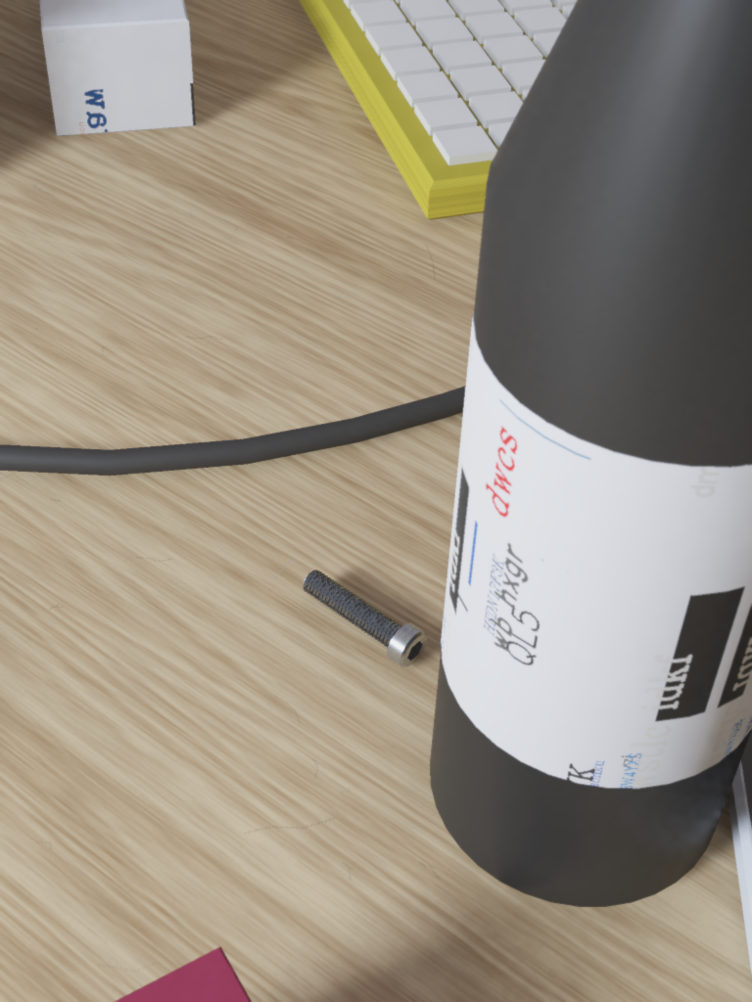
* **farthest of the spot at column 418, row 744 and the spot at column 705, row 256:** The spot at column 418, row 744.
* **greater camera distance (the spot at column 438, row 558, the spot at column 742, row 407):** The spot at column 438, row 558.
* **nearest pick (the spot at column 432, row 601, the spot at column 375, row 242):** The spot at column 432, row 601.
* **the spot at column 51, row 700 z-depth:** 29.8 centimeters.
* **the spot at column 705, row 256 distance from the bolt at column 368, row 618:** 15.7 centimeters.
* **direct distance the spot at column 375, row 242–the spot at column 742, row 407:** 26.2 centimeters.
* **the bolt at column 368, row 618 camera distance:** 30.8 centimeters.
